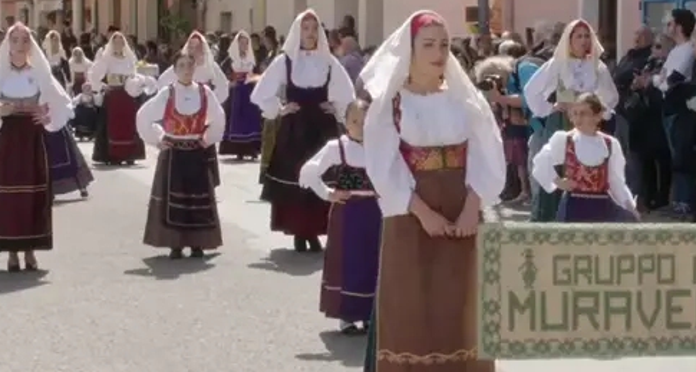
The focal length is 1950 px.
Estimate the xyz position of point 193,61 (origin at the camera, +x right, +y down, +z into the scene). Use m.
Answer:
(-1.20, -0.97, 15.11)

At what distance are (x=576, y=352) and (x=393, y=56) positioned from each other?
4.56 feet

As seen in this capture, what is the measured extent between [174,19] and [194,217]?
26178mm

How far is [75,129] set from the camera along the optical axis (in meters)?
30.4

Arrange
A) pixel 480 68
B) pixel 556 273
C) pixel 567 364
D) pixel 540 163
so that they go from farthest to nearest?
pixel 480 68 > pixel 540 163 > pixel 567 364 > pixel 556 273

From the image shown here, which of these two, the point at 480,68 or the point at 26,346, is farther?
the point at 480,68

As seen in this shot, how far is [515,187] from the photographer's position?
18.5m

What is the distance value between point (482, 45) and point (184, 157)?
5.79 meters

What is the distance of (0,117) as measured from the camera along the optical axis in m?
14.0

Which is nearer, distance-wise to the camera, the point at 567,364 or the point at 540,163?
the point at 567,364

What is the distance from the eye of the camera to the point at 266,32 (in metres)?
27.2

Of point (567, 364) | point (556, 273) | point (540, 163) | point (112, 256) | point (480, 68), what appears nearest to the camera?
point (556, 273)

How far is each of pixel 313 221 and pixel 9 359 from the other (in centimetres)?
523

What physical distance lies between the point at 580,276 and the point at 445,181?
0.66 m

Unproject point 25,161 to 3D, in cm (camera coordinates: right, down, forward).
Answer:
(-233, -18, 1413)

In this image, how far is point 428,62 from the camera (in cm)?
778

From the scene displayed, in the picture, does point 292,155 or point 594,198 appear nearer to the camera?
point 594,198

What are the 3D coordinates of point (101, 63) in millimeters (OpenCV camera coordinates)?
(-3107, -1536, 24620)

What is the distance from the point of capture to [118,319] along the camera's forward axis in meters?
11.6

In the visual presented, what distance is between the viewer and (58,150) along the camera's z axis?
19996mm

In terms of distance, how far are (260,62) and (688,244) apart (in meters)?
20.9

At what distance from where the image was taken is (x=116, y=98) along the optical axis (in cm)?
2487

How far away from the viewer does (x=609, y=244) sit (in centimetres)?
769
